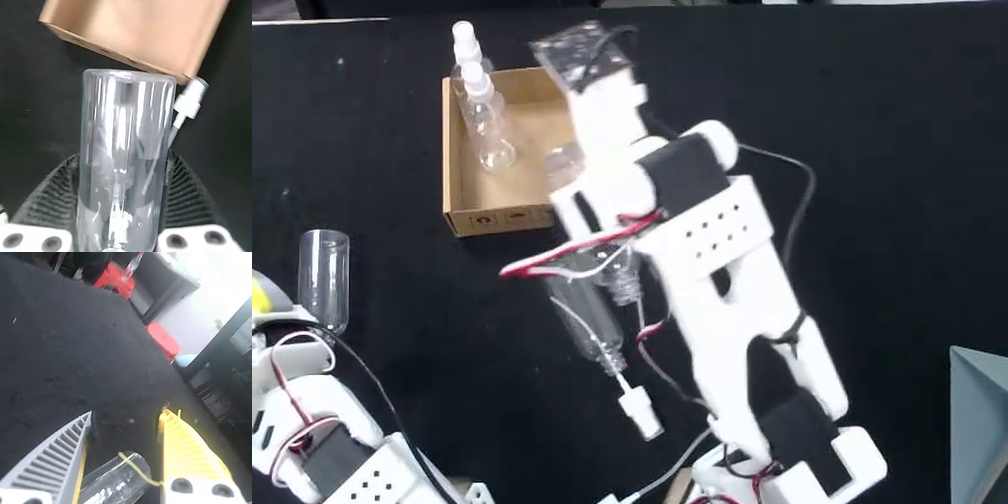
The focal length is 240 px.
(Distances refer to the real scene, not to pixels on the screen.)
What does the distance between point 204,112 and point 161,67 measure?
7.1 centimetres

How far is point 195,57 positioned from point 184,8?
77 millimetres

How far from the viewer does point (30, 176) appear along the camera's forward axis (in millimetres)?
299

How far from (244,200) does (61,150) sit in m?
0.22

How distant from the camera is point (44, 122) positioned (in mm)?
291

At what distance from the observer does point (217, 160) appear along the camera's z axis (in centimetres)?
27.2

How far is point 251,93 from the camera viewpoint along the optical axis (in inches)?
10.27

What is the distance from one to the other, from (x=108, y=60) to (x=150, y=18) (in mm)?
65

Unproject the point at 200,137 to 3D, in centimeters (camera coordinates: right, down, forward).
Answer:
(8.6, 1.4, 27.1)

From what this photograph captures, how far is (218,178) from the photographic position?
274 mm

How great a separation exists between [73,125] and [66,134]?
0.01 metres

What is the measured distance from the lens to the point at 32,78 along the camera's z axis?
288mm

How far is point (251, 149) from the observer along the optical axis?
26.7cm

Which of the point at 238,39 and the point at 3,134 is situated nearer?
the point at 238,39

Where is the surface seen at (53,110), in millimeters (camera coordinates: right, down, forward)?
(-86, -19, 288)

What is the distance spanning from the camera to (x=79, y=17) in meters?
0.27

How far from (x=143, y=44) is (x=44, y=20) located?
105 mm

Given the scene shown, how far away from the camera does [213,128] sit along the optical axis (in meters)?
0.27

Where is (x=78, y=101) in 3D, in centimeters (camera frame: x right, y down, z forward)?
(-5.6, -2.8, 28.4)
